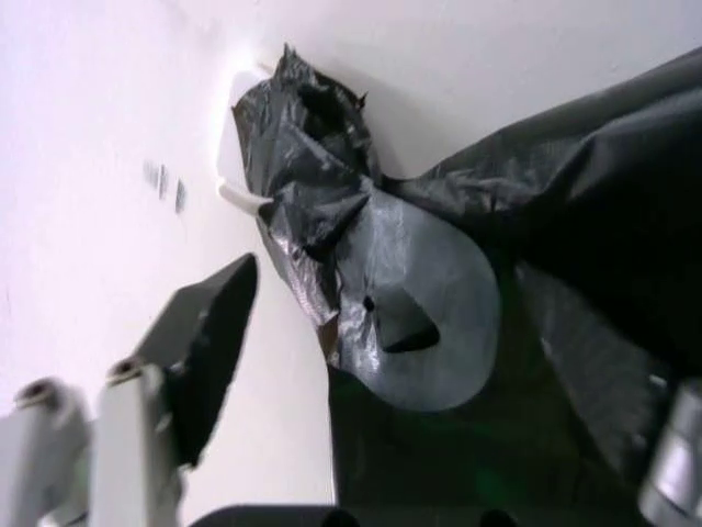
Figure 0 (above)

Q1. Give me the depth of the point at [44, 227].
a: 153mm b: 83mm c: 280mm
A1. c: 280mm

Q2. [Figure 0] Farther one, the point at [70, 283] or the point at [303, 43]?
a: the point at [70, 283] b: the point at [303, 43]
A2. a: the point at [70, 283]

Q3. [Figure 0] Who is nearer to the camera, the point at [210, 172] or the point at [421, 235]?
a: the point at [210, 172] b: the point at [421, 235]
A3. b: the point at [421, 235]

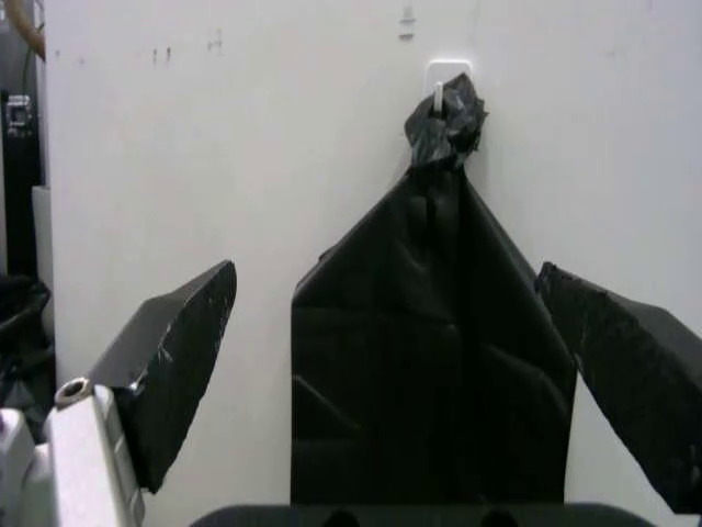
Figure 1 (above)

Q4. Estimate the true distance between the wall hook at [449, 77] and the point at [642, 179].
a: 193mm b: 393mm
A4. a: 193mm

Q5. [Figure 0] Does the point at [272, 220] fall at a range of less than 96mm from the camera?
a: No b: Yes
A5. a: No

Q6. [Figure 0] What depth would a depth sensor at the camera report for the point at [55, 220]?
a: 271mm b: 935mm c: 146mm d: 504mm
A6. a: 271mm

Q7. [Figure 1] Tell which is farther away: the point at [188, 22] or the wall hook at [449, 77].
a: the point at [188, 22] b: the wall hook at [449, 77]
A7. a: the point at [188, 22]

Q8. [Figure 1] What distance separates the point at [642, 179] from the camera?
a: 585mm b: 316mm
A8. b: 316mm

